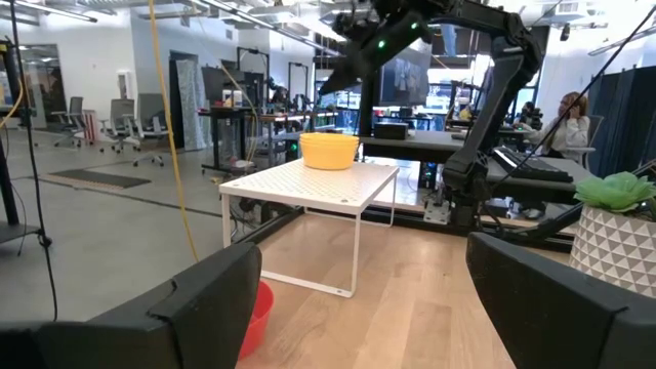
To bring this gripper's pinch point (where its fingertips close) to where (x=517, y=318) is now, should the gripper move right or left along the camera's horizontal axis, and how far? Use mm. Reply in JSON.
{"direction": "right", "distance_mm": 37}

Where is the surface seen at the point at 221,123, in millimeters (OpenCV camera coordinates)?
(-1421, -840, 4333)

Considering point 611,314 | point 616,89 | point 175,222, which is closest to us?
point 611,314

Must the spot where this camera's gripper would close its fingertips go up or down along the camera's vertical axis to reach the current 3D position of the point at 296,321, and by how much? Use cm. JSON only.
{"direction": "down", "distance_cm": 14.4}

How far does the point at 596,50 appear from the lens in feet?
13.97

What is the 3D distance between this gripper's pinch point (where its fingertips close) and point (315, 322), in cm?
33.0

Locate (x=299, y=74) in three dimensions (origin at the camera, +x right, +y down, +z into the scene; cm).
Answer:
(-44.9, -165.3, 483.1)

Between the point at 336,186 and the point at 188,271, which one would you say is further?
the point at 336,186

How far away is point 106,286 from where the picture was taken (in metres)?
1.96

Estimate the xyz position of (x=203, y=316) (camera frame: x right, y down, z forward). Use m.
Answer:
(-0.027, 0.027, 0.069)

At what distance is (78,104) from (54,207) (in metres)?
2.80

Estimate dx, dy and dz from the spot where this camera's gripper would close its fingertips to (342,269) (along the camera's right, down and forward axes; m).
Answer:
(0.010, 0.113, 0.428)

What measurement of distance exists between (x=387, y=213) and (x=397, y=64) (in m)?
0.67

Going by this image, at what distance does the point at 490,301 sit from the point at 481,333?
0.36m

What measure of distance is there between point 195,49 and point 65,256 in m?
3.65

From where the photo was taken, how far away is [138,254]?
2365mm

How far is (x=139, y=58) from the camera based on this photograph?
5.12 m

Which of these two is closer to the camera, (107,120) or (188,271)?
(188,271)

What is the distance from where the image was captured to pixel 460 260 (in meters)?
0.58

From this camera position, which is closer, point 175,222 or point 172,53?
point 175,222

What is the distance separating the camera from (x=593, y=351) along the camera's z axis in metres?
0.06

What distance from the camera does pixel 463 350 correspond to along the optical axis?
367 millimetres

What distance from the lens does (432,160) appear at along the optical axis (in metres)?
1.09

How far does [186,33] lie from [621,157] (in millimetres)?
6044

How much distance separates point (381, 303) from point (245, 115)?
3638mm

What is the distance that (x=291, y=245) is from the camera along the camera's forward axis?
0.62m

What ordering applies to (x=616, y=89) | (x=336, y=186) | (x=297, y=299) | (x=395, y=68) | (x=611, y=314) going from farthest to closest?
1. (x=616, y=89)
2. (x=395, y=68)
3. (x=336, y=186)
4. (x=297, y=299)
5. (x=611, y=314)
